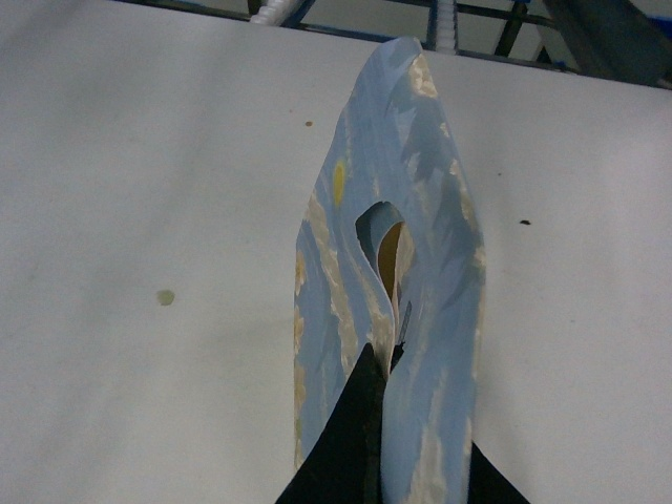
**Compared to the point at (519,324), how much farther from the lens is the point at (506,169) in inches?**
2.4

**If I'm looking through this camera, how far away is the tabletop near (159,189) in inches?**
10.0

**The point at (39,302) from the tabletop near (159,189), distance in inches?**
3.5

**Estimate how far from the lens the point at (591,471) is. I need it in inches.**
7.4

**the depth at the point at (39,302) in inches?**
8.4

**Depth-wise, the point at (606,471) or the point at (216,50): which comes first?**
point at (606,471)

